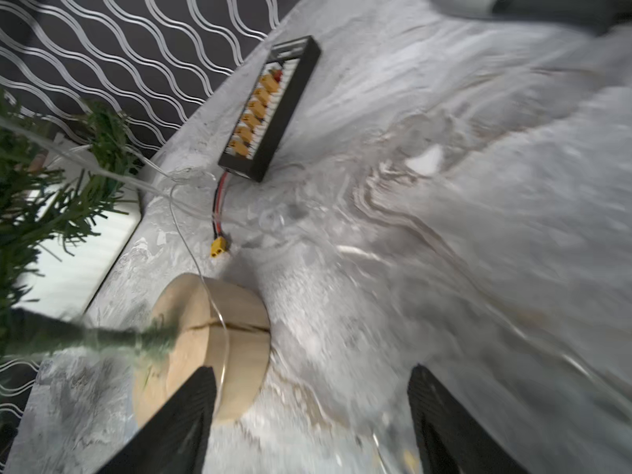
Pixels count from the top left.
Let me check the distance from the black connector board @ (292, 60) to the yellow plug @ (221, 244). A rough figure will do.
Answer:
19 centimeters.
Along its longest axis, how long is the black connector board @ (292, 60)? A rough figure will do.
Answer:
15 centimeters.
